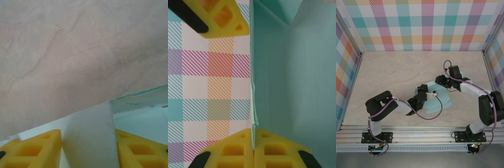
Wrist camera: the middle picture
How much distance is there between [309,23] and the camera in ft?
0.409

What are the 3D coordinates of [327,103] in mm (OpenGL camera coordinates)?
(66, -17, -120)

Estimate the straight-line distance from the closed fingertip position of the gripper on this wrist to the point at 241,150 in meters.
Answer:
0.021

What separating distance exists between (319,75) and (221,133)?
20.42 inches

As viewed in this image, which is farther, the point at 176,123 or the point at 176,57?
the point at 176,123

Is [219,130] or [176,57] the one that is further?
[219,130]

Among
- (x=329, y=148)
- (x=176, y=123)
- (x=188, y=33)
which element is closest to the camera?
(x=329, y=148)

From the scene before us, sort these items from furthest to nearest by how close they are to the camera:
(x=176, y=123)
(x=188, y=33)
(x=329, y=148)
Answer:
(x=176, y=123)
(x=188, y=33)
(x=329, y=148)

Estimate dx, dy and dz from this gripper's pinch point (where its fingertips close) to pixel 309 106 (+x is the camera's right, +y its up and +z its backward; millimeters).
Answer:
(49, 16, -27)

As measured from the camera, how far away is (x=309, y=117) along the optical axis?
0.119 meters

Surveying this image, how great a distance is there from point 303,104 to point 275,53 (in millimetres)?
51

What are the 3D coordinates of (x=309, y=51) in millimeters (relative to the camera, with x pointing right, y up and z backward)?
(52, 30, -123)

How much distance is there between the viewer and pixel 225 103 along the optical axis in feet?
1.766

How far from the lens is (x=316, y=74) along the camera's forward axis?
122 millimetres

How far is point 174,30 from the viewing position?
0.455m

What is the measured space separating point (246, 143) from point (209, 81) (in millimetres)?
467

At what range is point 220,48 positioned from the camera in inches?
19.54

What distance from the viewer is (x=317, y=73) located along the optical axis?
0.401 feet

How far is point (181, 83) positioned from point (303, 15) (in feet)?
1.564

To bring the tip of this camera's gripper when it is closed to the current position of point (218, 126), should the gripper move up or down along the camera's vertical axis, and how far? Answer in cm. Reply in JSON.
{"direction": "down", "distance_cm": 13.7}

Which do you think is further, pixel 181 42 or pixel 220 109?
pixel 220 109

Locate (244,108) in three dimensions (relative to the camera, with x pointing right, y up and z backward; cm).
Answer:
(-3.2, -10.0, -55.9)

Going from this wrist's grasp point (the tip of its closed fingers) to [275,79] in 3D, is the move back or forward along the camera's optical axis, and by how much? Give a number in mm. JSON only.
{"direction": "forward", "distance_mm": 27}

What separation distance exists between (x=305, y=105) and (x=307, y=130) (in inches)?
0.88

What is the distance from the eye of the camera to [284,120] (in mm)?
117

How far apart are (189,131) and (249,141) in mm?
538

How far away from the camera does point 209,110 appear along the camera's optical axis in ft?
1.741
